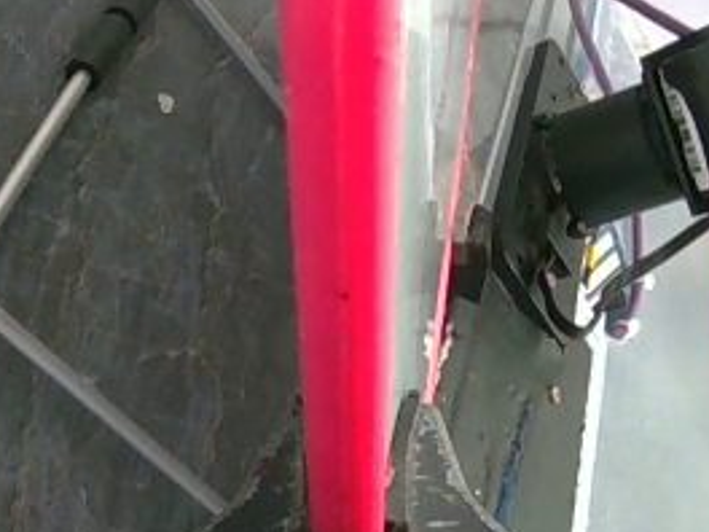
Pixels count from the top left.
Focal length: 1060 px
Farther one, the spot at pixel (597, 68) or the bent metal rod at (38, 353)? spot at pixel (597, 68)
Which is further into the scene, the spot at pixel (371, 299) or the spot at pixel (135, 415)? spot at pixel (135, 415)
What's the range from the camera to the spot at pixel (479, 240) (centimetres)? 45.3
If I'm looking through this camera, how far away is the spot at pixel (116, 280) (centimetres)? 28.7
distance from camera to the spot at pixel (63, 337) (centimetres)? 26.6
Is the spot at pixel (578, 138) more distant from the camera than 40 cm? Yep.
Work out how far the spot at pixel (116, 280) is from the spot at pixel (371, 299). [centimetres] 22.6
